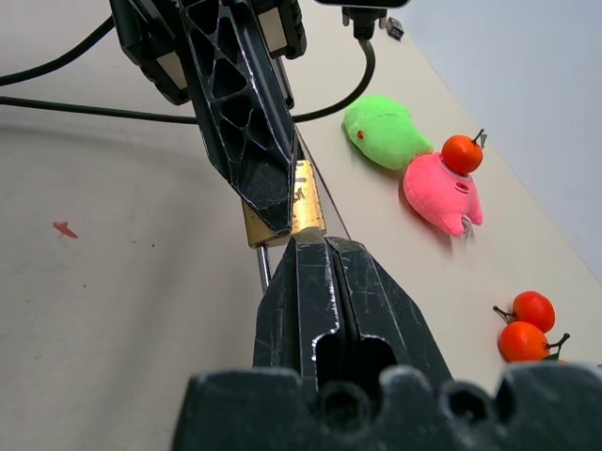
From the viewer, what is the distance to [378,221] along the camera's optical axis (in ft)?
1.191

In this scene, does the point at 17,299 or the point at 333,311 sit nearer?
the point at 333,311

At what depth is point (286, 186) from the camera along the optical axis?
0.360ft

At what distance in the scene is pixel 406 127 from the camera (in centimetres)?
40.8

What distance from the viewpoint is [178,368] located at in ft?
0.681

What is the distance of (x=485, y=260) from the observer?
0.401 m

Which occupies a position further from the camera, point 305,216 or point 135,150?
point 135,150

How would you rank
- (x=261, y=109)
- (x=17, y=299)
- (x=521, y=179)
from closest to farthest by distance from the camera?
(x=261, y=109)
(x=17, y=299)
(x=521, y=179)

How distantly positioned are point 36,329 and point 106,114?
0.168m

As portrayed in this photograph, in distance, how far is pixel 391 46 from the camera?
2.125ft

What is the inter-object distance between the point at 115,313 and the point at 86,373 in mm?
34

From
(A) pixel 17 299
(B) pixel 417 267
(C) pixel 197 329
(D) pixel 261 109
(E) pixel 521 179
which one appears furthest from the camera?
(E) pixel 521 179

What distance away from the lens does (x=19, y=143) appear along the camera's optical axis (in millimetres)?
237

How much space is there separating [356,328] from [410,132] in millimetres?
382

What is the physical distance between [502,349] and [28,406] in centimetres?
35.2

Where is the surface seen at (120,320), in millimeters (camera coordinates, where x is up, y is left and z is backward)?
(-55, 99, -207)

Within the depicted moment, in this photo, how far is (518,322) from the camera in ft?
1.115

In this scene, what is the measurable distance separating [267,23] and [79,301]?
17.3 cm

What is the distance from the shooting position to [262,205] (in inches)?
4.28

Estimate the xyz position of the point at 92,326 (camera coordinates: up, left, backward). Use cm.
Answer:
(-5.6, 11.1, -19.9)

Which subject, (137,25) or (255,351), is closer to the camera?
(255,351)

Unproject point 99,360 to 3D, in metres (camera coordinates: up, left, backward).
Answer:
(-0.071, 0.103, -0.192)

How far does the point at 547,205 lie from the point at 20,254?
607 mm
